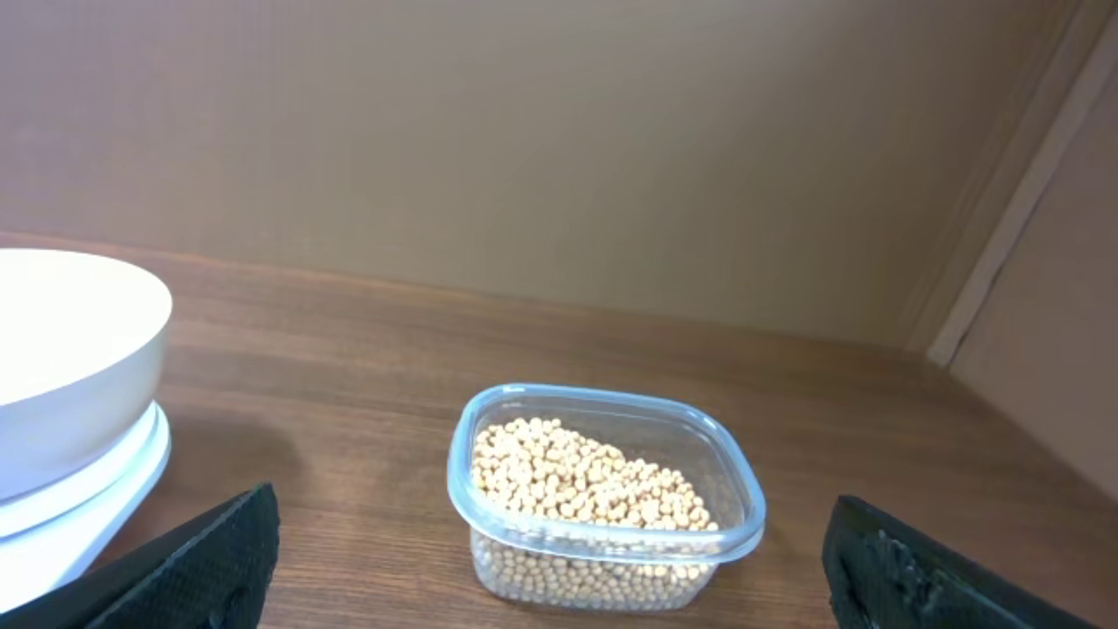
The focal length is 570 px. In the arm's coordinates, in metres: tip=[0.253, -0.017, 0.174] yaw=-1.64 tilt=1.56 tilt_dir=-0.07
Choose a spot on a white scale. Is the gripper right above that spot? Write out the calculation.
White scale: pixel (63, 518)
Spot straight below the gripper: below the picture
Error right in the picture ≈ -0.203 m
Error up in the picture ≈ 0.123 m
Picture right, in the arm's axes = (cos(yaw), sin(yaw)) = (cos(-1.64), sin(-1.64)) = (-0.069, -0.998)
Picture up, in the arm's axes = (-sin(yaw), cos(yaw)) = (0.998, -0.069)
Move = error right * picture right + error up * picture up = -0.203 * (-0.069, -0.998) + 0.123 * (0.998, -0.069) = (0.137, 0.194) m
Target = tip + move = (0.253, -0.017) + (0.137, 0.194) = (0.390, 0.177) m
Length of the move = sqrt(0.137^2 + 0.194^2) = 0.237 m
Lined up (within 0.02 m)? 0.237 >= 0.02, so no
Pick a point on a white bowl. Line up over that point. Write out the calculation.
White bowl: pixel (82, 303)
Spot straight below the gripper: below the picture
Error right in the picture ≈ -0.260 m
Error up in the picture ≈ 0.226 m
Picture right, in the arm's axes = (cos(yaw), sin(yaw)) = (cos(-1.64), sin(-1.64)) = (-0.069, -0.998)
Picture up, in the arm's axes = (-sin(yaw), cos(yaw)) = (0.998, -0.069)
Move = error right * picture right + error up * picture up = -0.260 * (-0.069, -0.998) + 0.226 * (0.998, -0.069) = (0.243, 0.244) m
Target = tip + move = (0.253, -0.017) + (0.243, 0.244) = (0.496, 0.227) m
Length of the move = sqrt(0.243^2 + 0.244^2) = 0.344 m
Lined up before the move (within 0.02 m)? 0.344 >= 0.02, so no
